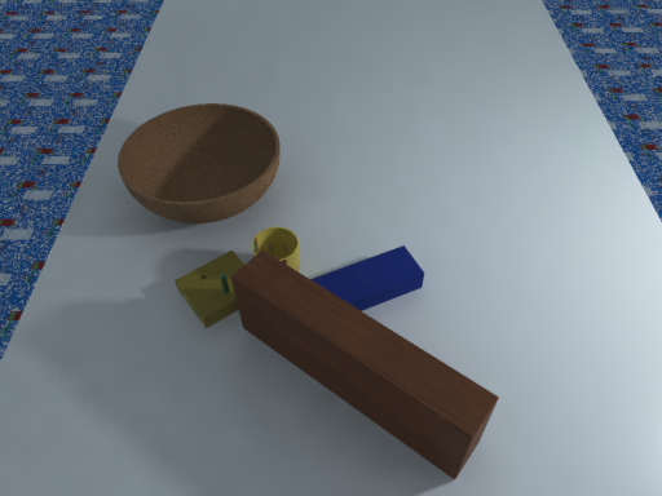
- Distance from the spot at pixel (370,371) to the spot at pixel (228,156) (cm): 35.5
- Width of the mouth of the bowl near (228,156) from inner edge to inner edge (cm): 15.8
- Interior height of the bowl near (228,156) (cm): 5.6
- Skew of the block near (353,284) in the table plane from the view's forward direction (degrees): 66
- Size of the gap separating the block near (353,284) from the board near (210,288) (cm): 4.1
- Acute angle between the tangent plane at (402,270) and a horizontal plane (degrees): 0
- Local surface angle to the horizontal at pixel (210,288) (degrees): 0
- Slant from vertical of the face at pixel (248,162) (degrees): 50
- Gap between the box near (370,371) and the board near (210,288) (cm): 1.1
